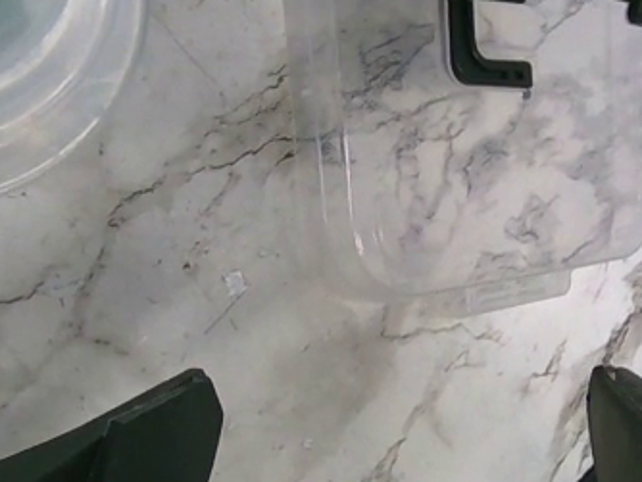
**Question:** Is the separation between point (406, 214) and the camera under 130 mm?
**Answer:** No

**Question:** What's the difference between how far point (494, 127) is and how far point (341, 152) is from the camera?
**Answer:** 39 mm

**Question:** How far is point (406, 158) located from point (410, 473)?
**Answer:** 113 mm

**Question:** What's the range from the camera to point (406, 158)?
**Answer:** 264 mm

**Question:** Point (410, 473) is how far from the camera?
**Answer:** 268 mm

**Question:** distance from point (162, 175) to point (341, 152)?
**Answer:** 60 mm

